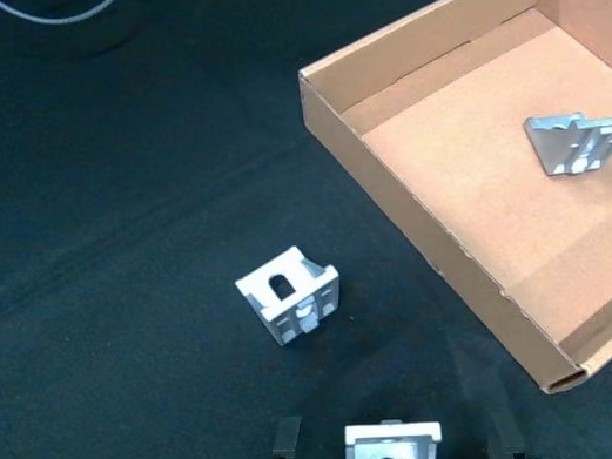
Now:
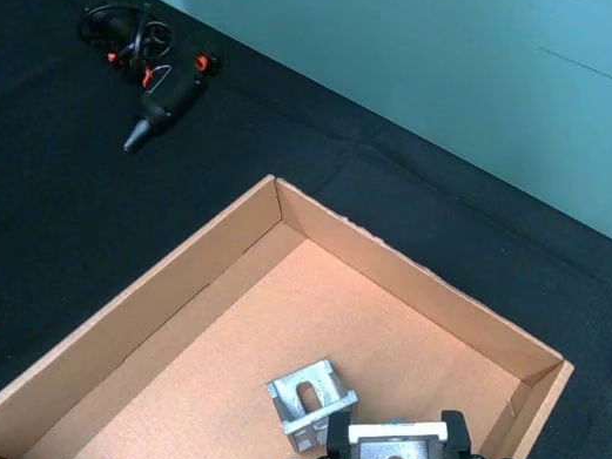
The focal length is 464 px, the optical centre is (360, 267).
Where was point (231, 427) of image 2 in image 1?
[491, 147]
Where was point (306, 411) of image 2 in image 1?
[554, 151]
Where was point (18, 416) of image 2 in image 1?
[339, 80]
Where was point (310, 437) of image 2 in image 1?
[571, 157]
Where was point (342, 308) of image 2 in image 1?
[587, 85]
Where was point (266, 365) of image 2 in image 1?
[520, 110]
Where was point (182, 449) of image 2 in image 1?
[450, 151]
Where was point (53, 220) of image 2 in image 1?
out of view
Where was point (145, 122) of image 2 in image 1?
out of view
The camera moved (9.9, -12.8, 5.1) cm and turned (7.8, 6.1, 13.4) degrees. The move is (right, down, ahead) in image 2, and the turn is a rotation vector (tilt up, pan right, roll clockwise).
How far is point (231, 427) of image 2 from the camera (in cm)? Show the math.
Same point in image 1: (491, 147)
Lens distortion: small
With the camera's turn undone = (491, 147) rotated by (-7.8, -6.1, -13.4) degrees = (414, 194)
Shift in y = 194 − 427 = -233 px
Pixels from centre = 194 − 267 = -73 px
Depth = (focal length × move down − pixels from centre × move ahead) ÷ shift = (464 × (-12.8) − (-73) × 5.1) ÷ (-233) = (-5939.2 − (-372.3)) ÷ (-233) = -5566.9 ÷ (-233) = 23.9 cm
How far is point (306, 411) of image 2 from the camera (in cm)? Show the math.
Same point in image 1: (554, 151)
Lens distortion: small
With the camera's turn undone = (554, 151) rotated by (-7.8, -6.1, -13.4) degrees = (471, 185)
Shift in y = 185 − 411 = -226 px
Pixels from centre = 185 − 267 = -82 px
Depth = (focal length × move down − pixels from centre × move ahead) ÷ shift = (464 × (-12.8) − (-82) × 5.1) ÷ (-226) = (-5939.2 − (-418.2)) ÷ (-226) = -5521 ÷ (-226) = 24.4 cm
